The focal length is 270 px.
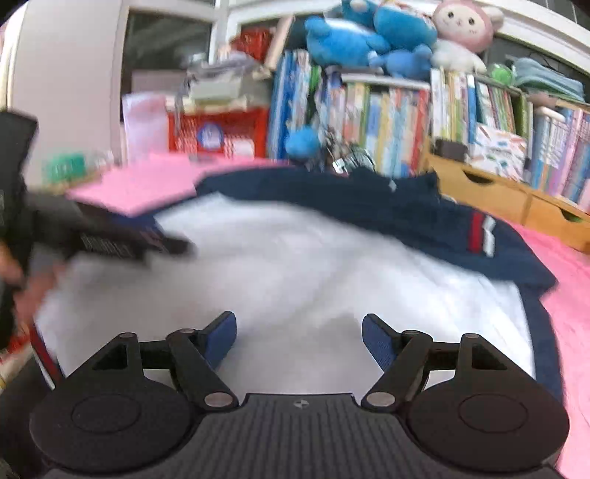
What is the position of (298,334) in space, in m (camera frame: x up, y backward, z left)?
(-0.053, -0.179, 0.003)

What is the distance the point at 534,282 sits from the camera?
0.230 meters

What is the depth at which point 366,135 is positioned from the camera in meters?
0.599

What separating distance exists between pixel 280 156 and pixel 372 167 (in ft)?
0.723

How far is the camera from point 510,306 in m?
0.213

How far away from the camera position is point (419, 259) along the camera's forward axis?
0.283m

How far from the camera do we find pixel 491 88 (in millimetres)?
439

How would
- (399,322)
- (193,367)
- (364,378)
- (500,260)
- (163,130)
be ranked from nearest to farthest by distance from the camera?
1. (193,367)
2. (364,378)
3. (399,322)
4. (500,260)
5. (163,130)

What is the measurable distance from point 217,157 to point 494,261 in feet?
2.163

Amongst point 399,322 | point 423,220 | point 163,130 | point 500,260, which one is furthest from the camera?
point 163,130

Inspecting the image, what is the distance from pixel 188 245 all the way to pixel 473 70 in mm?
677

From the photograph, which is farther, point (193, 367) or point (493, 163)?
point (493, 163)

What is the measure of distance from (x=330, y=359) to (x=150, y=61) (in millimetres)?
908

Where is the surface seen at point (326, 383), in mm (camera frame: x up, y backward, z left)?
(-72, -144, -13)

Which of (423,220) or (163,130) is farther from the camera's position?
(163,130)

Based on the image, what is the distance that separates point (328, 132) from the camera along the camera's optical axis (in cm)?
60.8

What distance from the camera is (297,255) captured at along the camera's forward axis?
26.9 centimetres

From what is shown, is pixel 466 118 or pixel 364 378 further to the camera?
pixel 466 118

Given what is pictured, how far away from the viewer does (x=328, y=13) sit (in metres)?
0.518

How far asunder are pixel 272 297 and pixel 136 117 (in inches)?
29.44

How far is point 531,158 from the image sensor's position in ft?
1.403

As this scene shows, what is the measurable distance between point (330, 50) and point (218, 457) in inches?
26.94

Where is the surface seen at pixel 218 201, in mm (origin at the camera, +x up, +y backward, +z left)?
(68, -365, 114)
